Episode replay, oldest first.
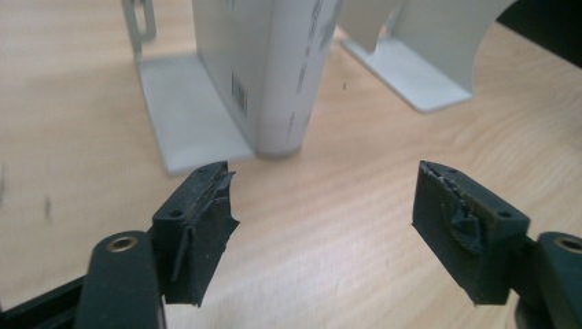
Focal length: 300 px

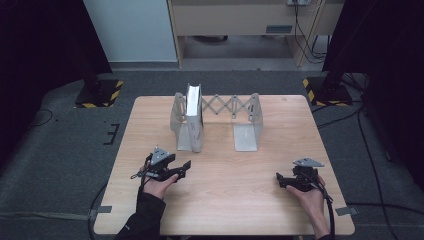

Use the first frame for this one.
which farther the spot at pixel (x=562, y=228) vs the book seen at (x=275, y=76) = The spot at pixel (x=562, y=228).
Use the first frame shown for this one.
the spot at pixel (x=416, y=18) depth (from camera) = 34.2 cm.
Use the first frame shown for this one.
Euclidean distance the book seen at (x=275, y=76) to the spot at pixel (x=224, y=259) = 10.3 cm.
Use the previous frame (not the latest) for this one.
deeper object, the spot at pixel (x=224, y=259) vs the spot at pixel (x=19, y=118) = The spot at pixel (x=19, y=118).
